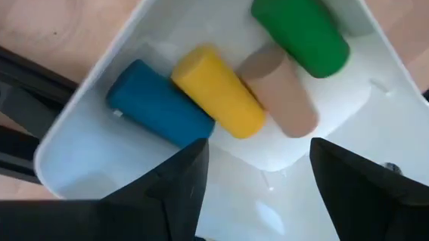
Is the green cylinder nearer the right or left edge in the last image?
right
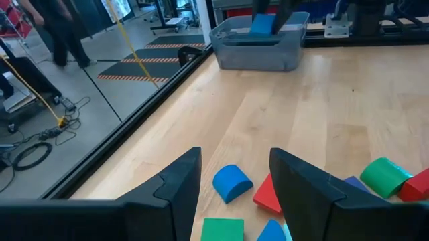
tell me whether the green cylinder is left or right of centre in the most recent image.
right
